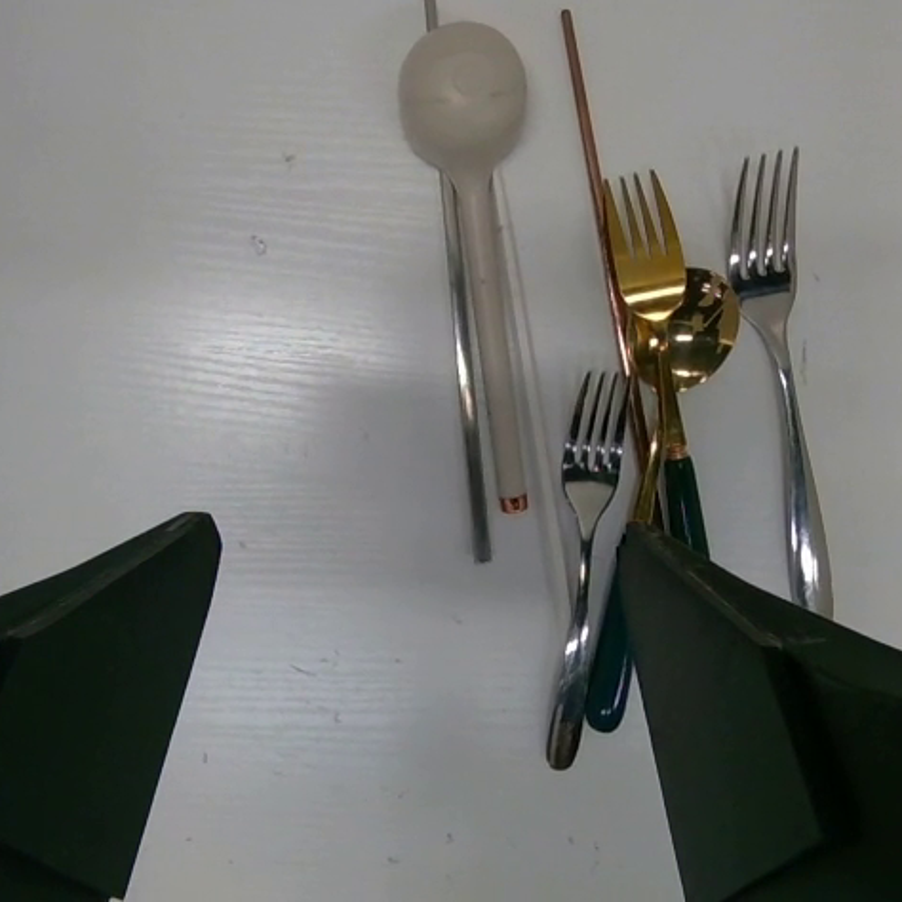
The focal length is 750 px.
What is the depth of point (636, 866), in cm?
31.9
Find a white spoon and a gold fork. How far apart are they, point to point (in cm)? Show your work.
White spoon: pixel (463, 92), depth ~ 24.8 cm
Gold fork: pixel (647, 263), depth ~ 26.9 cm
Gap across the image ~ 8.5 cm
Depth gap = 26.9 - 24.8 = 2.1 cm
Total distance = sqrt(gap across the image**2 + depth gap**2) = sqrt(8.5**2 + 2.1**2) = 8.8 cm
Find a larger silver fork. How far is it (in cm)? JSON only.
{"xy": [762, 265], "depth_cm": 28.3}
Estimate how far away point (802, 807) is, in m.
0.074
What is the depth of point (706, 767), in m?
0.101
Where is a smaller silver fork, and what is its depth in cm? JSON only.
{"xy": [592, 453], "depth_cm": 29.0}
